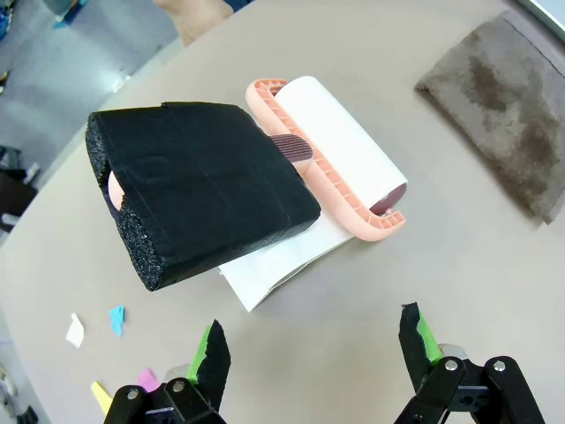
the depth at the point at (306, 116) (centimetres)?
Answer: That's 19.7 centimetres.
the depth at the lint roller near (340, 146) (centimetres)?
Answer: That's 18.9 centimetres.
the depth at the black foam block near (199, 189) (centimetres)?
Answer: That's 11.7 centimetres.
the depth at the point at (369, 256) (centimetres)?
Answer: That's 23.2 centimetres.
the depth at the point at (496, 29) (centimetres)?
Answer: That's 22.9 centimetres.
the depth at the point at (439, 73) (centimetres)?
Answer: That's 23.4 centimetres.
